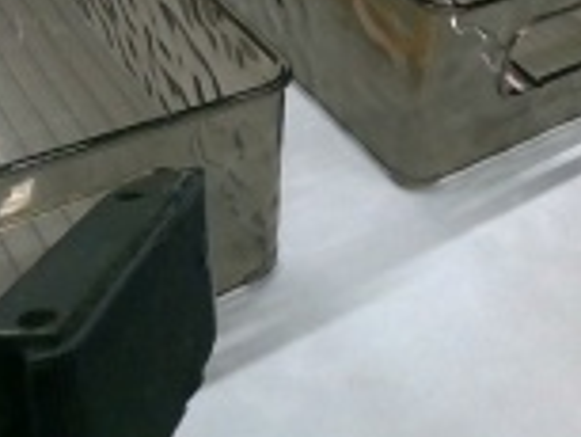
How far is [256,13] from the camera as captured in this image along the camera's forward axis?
34.5 cm

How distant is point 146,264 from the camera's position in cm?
8.2

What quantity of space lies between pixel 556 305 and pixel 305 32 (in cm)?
13.8

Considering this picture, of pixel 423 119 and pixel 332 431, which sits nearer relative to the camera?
pixel 332 431

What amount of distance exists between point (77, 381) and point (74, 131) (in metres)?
0.25

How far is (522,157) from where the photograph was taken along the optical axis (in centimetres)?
30.9

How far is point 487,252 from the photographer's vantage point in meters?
0.27

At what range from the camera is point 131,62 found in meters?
0.33

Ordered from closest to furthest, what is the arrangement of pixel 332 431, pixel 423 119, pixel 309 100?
pixel 332 431
pixel 423 119
pixel 309 100

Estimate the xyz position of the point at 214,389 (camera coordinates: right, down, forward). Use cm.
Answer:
(-1.9, 4.7, 23.7)

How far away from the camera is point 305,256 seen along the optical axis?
0.27 m

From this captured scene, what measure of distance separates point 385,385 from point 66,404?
0.581ft

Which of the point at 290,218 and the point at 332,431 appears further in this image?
the point at 290,218

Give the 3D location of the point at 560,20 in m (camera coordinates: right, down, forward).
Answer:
(0.130, -0.095, 0.376)

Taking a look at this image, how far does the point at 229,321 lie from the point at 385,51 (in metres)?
0.10

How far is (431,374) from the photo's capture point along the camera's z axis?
0.787 ft

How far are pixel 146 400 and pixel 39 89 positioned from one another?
0.866ft

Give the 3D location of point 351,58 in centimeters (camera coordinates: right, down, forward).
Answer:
(2.2, -5.7, 29.1)

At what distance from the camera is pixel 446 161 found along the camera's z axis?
0.29 metres

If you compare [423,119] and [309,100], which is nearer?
[423,119]

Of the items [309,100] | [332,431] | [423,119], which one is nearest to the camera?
[332,431]

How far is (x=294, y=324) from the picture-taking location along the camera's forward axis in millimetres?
252

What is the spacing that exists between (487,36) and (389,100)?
42 millimetres
